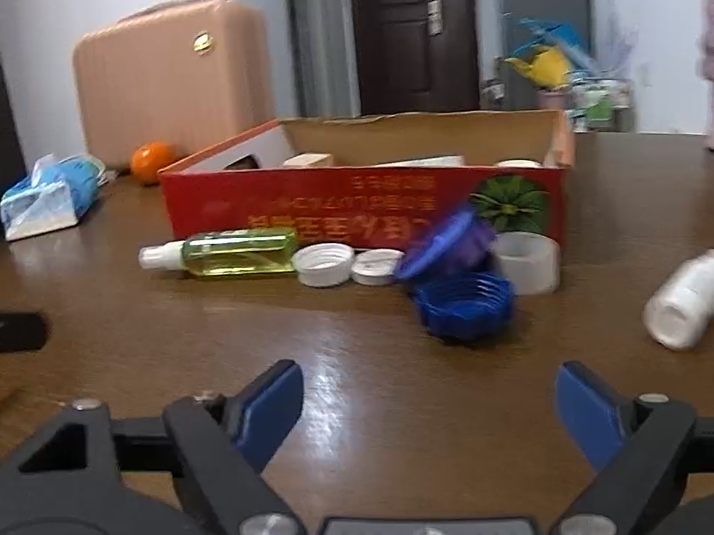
Question: With the camera held level facing south, which way from centre lies the blue lid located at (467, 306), east or west? Format: JSON
Answer: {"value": "west"}

Question: Would you need to subtract from the box located at (236, 185)'s x-coordinate to reach the centre's x? Format: JSON
Answer: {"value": "no"}

Question: From the camera's view, which way should the blue lid not be slid if it is meant to get closer to the small white bottle located at (699, 293) sideways: right or left? Format: JSON
Answer: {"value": "left"}

